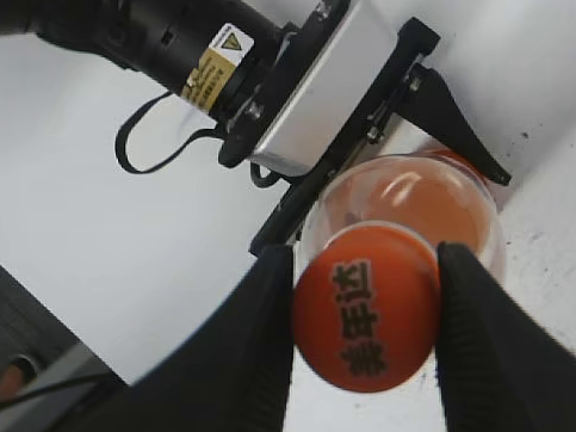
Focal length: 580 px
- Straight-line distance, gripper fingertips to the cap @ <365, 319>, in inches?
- 0.5 in
